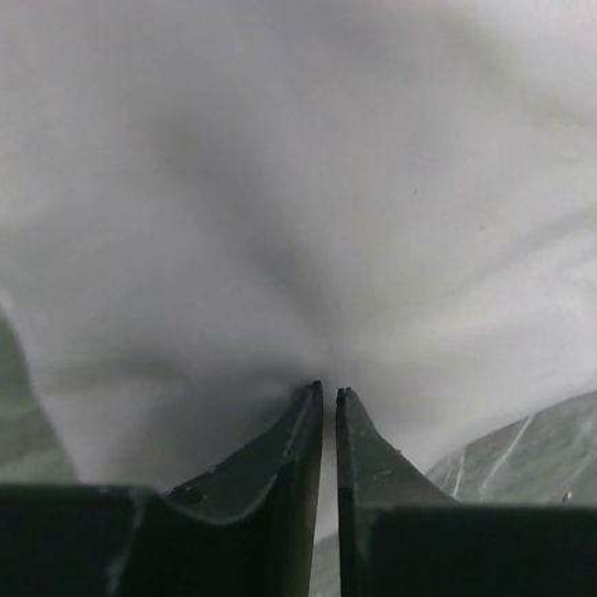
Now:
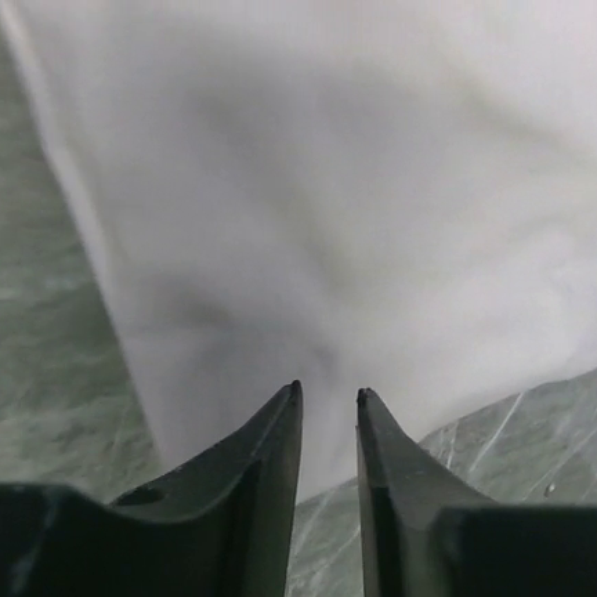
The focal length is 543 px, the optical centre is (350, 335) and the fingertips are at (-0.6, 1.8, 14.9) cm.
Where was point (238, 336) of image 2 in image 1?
[192, 371]
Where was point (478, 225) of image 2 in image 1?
[493, 226]
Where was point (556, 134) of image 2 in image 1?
[593, 109]
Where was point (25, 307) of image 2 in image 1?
out of view
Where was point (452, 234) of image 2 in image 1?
[461, 238]
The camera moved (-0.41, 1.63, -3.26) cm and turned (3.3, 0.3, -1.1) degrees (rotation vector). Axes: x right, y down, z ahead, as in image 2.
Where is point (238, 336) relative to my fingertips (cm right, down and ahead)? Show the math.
Same point in image 1: (192, 371)
Lens distortion: small
With the camera's turn undone = (192, 371) rotated by (-3.3, -0.3, 1.1) degrees = (187, 400)
Shift in y = 400 - 336 = 64 px
Pixels from centre = 400 - 335 = 65 px
Depth = (focal length · move down - pixels from centre · move ahead) / shift = (543 · 1.63 - 65 · (-3.26)) / 64 = (885.09 - (-211.9)) / 64 = 1096.99 / 64 = 17.1 cm
Right of the camera = (x - centre x) · depth / focal length = (238 - 350) · 17.1 / 543 = -3.5 cm
Down from the camera = (y - centre y) · depth / focal length = (336 - 335) · 17.1 / 543 = 0.0 cm
From the fingertips = (right, down, depth) - fingertips = (-3.5, 0.0, 17.1) - (-0.6, 1.8, 14.9) = (-2.9, -1.8, 2.2) cm
Between the fingers? no
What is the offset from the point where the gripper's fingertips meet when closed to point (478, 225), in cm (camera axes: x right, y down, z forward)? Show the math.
Same point in image 1: (493, 226)
Lens distortion: small
With the camera's turn undone = (493, 226) rotated by (-3.3, -0.3, 1.1) degrees = (490, 261)
Shift in y = 261 - 225 = 36 px
Pixels from centre = 261 - 335 = -74 px
Depth = (focal length · move down - pixels from centre · move ahead) / shift = (543 · 1.63 - (-74) · (-3.26)) / 36 = (885.09 - 241.24) / 36 = 643.85 / 36 = 17.9 cm
Right of the camera = (x - centre x) · depth / focal length = (478 - 350) · 17.9 / 543 = 4.2 cm
Down from the camera = (y - centre y) · depth / focal length = (225 - 335) · 17.9 / 543 = -3.6 cm
From the fingertips = (right, down, depth) - fingertips = (4.2, -3.6, 17.9) - (-0.6, 1.8, 14.9) = (4.8, -5.4, 3.0) cm
Between the fingers? no
